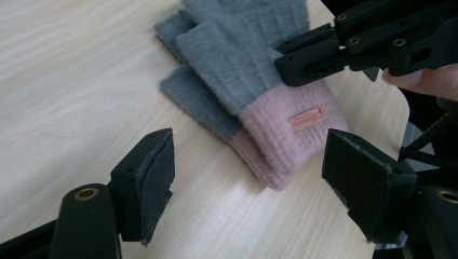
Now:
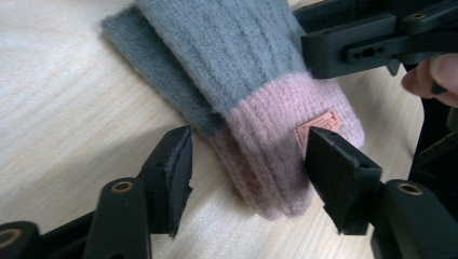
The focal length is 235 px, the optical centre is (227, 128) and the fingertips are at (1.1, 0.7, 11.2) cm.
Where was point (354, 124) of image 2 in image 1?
[339, 118]
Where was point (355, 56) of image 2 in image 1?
[314, 73]
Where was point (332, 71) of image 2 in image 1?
[300, 83]
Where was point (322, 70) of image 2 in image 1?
[293, 83]
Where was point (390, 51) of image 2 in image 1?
[338, 67]
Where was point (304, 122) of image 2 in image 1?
[295, 115]
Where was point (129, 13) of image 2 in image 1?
[175, 75]
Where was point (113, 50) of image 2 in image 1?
[168, 98]
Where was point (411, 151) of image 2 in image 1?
[395, 146]
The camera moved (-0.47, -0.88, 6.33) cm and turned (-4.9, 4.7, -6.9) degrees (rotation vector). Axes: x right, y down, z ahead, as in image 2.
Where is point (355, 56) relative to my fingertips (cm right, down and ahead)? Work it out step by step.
Same point in image 1: (314, 73)
Lens distortion: small
Without the rotation = (314, 73) rotated by (4.9, -4.7, 6.9) degrees = (301, 63)
Shift in x = 301 - 355 = -54 px
Pixels from centre = 301 - 227 = 74 px
Depth = (focal length * move right - pixels from centre * move ahead) / shift = (235 * (-0.47) - 74 * 6.33) / (-54) = (-110.45 - 468.42) / (-54) = -578.87 / (-54) = 10.7 cm
Right of the camera = (x - centre x) * depth / focal length = (355 - 227) * 10.7 / 235 = 5.8 cm
Down from the camera = (y - centre y) * depth / focal length = (56 - 128) * 10.7 / 235 = -3.3 cm
From the fingertips = (right, down, depth) - fingertips = (5.8, -3.3, 10.7) - (1.1, 0.7, 11.2) = (4.7, -4.0, -0.5) cm
Would the fingertips close on that exact spot? no
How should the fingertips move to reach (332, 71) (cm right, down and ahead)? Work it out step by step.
Same point in image 1: (300, 83)
Lens distortion: small
Without the rotation = (300, 83) rotated by (4.9, -4.7, 6.9) degrees = (287, 71)
Shift in x = 287 - 332 = -45 px
Pixels from centre = 287 - 227 = 60 px
Depth = (focal length * move right - pixels from centre * move ahead) / shift = (235 * (-0.47) - 60 * 6.33) / (-45) = (-110.45 - 379.8) / (-45) = -490.25 / (-45) = 10.9 cm
Right of the camera = (x - centre x) * depth / focal length = (332 - 227) * 10.9 / 235 = 4.9 cm
Down from the camera = (y - centre y) * depth / focal length = (71 - 128) * 10.9 / 235 = -2.6 cm
From the fingertips = (right, down, depth) - fingertips = (4.9, -2.6, 10.9) - (1.1, 0.7, 11.2) = (3.8, -3.3, -0.3) cm
Would the fingertips close on that exact spot? no
